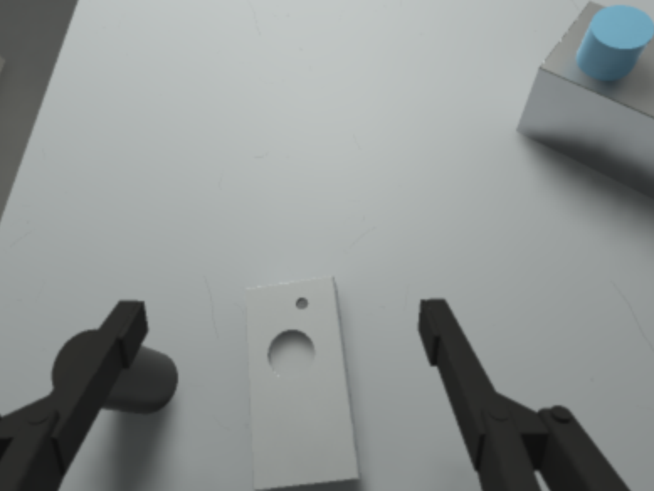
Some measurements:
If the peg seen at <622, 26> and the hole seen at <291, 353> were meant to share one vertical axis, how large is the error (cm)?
roughly 19 centimetres

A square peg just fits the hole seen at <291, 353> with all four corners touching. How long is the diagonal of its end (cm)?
roughly 2 centimetres

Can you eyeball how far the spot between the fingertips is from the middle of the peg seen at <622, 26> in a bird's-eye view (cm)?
roughly 18 centimetres

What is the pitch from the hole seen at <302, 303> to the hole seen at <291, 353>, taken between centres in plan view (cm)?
roughly 2 centimetres

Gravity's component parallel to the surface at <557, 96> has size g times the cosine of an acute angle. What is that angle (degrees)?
roughly 0°

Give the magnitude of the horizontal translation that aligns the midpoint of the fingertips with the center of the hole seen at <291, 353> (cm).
roughly 1 centimetre

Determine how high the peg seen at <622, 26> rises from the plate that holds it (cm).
roughly 2 centimetres

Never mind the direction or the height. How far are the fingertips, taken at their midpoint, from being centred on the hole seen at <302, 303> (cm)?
roughly 2 centimetres

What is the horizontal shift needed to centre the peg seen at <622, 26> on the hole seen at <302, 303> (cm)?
roughly 17 centimetres

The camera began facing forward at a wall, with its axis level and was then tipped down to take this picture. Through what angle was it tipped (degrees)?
roughly 67°

